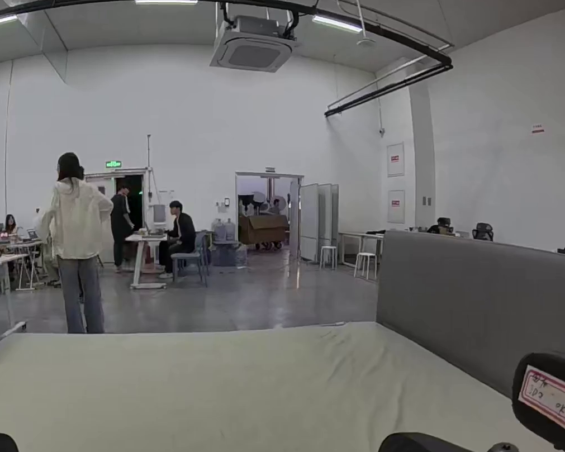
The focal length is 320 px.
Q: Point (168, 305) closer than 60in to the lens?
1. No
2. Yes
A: 1.
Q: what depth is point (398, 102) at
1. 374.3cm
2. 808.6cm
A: 2.
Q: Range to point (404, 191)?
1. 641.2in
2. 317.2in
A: 2.
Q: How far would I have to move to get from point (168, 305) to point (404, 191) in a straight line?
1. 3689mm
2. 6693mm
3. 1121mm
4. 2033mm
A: 2.
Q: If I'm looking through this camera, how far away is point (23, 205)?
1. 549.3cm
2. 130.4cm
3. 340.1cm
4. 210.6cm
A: 1.
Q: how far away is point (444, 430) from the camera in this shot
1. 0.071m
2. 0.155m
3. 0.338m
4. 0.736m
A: 4.
